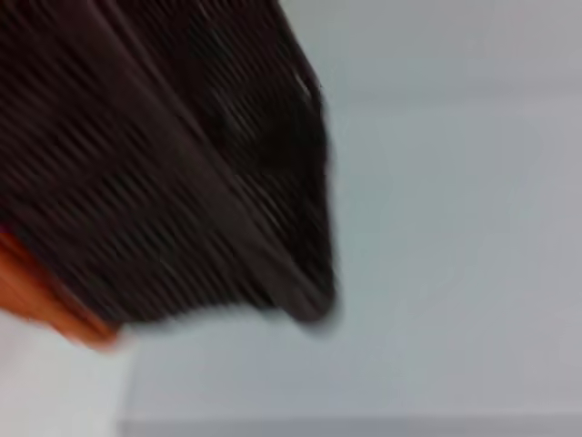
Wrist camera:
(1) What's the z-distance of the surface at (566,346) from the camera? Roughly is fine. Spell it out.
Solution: Five hundred sixty-three millimetres
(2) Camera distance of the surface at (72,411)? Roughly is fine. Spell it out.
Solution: Four hundred seventy millimetres
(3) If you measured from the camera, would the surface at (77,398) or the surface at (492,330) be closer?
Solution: The surface at (77,398)
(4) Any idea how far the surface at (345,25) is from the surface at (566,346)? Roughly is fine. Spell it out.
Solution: Four hundred forty-eight millimetres
